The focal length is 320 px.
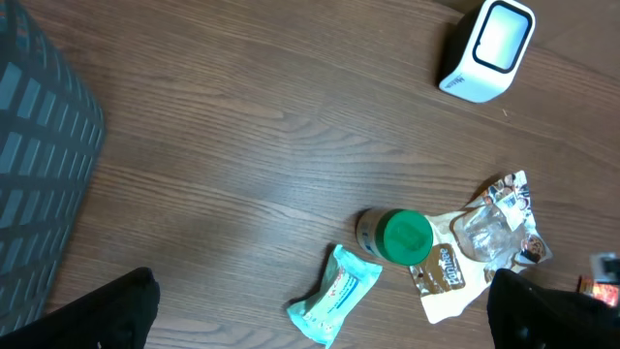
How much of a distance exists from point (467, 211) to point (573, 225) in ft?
0.728

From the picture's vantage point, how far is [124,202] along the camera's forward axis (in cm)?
37.6

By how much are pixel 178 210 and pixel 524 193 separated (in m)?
0.510

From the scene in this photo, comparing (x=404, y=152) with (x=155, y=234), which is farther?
(x=404, y=152)

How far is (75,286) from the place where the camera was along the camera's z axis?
0.357 m

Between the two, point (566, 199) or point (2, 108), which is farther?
point (566, 199)

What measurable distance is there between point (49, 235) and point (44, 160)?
0.096 m

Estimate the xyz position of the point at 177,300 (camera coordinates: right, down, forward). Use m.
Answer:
(-0.163, 0.152, 0.381)

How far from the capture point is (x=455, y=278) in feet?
1.503

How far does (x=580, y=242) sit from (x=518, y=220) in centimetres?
16.9

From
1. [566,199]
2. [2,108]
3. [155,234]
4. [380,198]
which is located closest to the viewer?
[2,108]

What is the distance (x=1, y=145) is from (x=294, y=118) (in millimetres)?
299

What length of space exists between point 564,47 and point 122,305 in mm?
749

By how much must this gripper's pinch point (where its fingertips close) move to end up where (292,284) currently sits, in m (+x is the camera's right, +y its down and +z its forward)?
(-0.025, 0.110, 0.320)

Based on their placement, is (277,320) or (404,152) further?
(404,152)

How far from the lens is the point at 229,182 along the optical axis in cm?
40.6

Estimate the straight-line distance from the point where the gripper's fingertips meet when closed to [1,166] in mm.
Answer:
230

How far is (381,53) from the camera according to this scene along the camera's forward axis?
18.65 inches

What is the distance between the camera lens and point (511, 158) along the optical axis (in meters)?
0.518

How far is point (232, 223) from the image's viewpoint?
40.3cm

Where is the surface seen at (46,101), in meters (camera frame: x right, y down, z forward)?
(-0.196, -0.055, 0.230)

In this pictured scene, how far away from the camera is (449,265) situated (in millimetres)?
453

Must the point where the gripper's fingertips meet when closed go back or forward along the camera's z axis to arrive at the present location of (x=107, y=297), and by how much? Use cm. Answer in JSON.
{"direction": "back", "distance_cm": 2.1}

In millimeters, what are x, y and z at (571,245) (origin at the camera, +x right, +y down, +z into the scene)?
(445, 121, 534)

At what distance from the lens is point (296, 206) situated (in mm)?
425

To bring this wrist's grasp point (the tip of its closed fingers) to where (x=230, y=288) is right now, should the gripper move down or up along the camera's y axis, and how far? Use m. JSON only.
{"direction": "down", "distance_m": 0.109}

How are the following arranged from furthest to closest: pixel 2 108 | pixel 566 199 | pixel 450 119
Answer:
pixel 566 199
pixel 450 119
pixel 2 108
